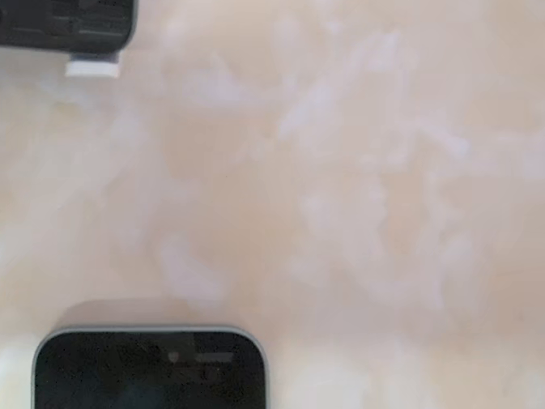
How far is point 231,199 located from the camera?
18.0 centimetres

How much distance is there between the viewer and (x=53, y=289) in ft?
0.538

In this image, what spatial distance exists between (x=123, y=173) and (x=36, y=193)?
2.9 cm

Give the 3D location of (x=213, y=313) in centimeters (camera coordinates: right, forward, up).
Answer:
(-2.0, 17.6, -3.3)

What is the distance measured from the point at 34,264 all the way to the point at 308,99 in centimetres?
10.4

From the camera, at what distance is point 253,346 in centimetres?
16.7

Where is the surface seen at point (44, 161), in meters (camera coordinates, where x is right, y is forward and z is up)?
(-0.075, 0.167, 0.013)

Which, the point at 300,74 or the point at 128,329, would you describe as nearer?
the point at 128,329

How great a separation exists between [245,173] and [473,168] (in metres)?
0.074

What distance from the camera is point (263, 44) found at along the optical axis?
7.39 inches

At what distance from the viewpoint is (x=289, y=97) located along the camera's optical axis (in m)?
0.188

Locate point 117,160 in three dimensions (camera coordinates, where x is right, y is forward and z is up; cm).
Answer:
(-5.2, 17.2, 1.3)

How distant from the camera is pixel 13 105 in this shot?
0.166 meters

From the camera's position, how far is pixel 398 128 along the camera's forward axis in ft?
0.643

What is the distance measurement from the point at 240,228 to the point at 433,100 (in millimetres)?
76

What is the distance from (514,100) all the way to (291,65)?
0.243 ft

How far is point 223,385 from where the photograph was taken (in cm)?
16.4

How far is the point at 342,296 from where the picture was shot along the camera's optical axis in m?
0.186

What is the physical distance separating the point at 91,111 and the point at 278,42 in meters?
0.066
